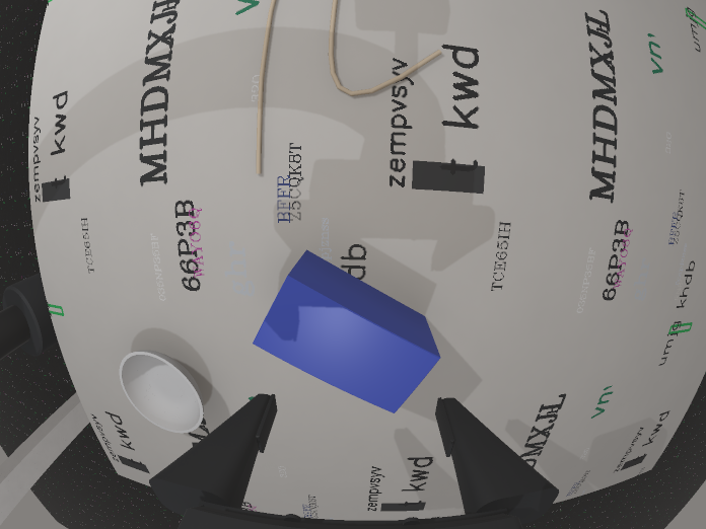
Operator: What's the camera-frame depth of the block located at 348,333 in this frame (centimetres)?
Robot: 18 cm
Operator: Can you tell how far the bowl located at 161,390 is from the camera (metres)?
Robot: 0.27 m
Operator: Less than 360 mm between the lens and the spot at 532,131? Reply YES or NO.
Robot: YES
